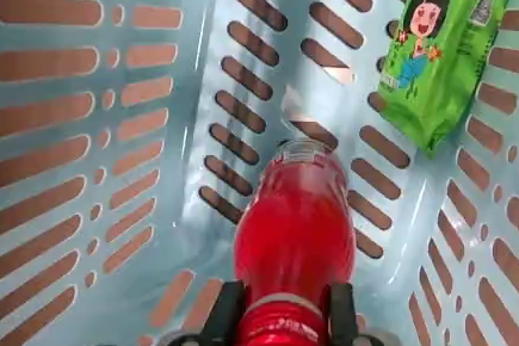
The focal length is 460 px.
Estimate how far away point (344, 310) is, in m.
0.126
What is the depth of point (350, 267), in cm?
17.4
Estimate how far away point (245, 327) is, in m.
0.119
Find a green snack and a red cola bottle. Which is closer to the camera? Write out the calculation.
Green snack: pixel (450, 22), depth ~ 22.4 cm
Red cola bottle: pixel (291, 241), depth ~ 15.9 cm
Compare the depths: 15.9 < 22.4
Answer: red cola bottle
